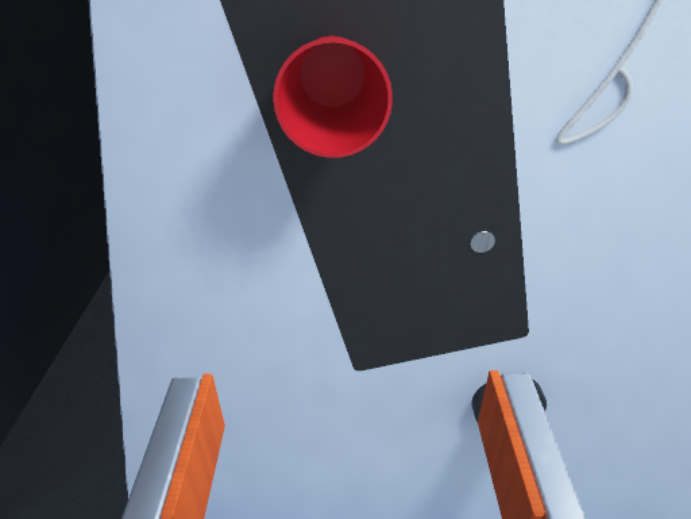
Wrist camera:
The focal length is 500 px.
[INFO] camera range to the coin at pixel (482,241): 19.9 inches
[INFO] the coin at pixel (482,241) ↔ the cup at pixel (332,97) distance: 8.2 inches
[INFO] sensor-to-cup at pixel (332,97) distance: 16.5 inches
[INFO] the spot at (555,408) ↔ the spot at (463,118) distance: 16.7 inches
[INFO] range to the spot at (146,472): 4.1 inches
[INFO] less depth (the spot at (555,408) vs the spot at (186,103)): the spot at (186,103)
